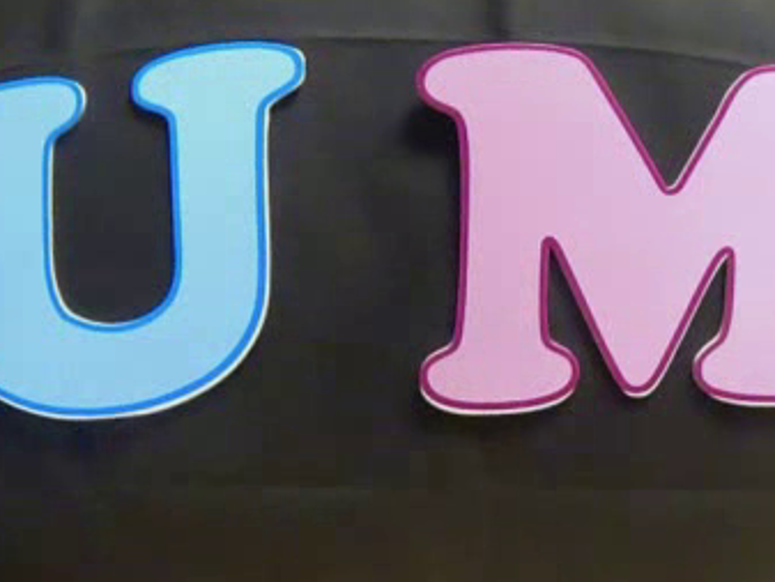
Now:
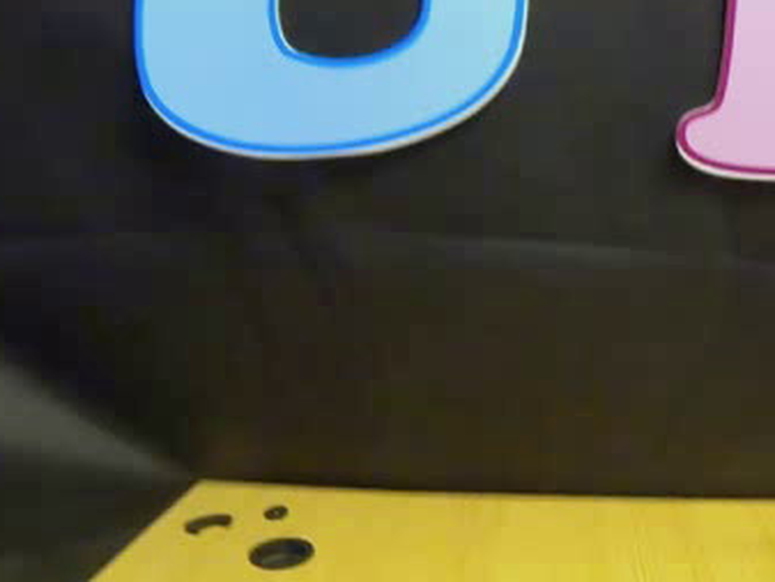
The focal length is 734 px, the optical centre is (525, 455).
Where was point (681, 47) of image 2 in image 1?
[425, 275]
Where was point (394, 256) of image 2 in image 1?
[186, 496]
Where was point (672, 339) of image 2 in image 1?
[446, 557]
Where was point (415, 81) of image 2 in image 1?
[176, 343]
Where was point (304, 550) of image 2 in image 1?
out of view
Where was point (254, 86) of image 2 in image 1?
[42, 349]
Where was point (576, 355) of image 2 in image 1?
[359, 576]
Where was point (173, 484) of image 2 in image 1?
out of view
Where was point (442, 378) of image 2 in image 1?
out of view
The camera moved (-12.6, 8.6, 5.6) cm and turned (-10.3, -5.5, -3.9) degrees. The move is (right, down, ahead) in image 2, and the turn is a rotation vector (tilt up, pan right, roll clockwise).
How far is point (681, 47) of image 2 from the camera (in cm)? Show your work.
In image 1: (425, 275)
Lens distortion: too large to triangulate
Depth by eye ~ 43.8 cm
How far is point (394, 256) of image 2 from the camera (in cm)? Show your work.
In image 1: (186, 496)
Lens distortion: too large to triangulate
Depth by eye ~ 52.3 cm
